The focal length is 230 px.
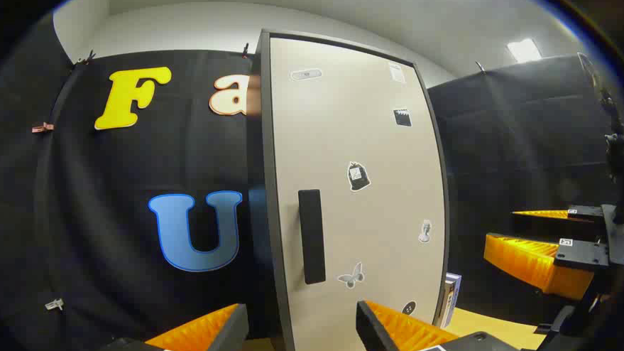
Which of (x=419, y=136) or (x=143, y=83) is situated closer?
(x=419, y=136)

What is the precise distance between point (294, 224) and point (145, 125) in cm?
67.6

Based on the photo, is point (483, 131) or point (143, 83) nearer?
point (143, 83)

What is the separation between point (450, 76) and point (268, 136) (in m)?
2.188

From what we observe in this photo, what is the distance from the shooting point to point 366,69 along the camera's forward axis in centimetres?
38.6

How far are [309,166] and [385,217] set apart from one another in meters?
0.152

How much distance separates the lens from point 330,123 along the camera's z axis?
337 mm

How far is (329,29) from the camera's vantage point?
1.193 meters

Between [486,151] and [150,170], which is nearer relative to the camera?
[150,170]

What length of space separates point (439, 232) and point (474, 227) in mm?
952

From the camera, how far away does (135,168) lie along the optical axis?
567 mm

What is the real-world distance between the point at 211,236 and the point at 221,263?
11.0 centimetres

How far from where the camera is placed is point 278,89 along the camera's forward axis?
0.322m

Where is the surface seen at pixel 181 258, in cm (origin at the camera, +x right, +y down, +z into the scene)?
(-41.2, 29.1, 58.5)

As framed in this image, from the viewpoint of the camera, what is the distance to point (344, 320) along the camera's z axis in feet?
0.954

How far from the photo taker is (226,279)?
63.3 centimetres

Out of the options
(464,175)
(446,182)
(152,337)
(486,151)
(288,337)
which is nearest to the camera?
(288,337)

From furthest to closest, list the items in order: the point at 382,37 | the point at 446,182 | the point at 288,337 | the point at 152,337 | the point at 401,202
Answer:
the point at 382,37 > the point at 152,337 > the point at 446,182 > the point at 401,202 > the point at 288,337

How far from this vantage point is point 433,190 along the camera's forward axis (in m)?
0.384

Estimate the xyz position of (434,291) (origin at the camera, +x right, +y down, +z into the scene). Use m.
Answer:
(0.257, 0.259, 0.359)

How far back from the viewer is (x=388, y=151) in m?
0.362

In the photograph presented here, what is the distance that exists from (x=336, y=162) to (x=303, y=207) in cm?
9.7

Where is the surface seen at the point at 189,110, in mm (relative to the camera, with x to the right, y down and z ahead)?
(-423, -272, 687)
